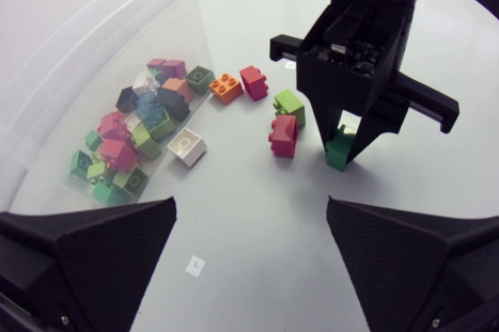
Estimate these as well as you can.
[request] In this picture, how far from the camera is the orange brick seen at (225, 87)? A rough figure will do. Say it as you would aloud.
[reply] Thirty centimetres.
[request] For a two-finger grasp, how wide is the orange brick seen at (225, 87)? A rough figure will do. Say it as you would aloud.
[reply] Three centimetres.
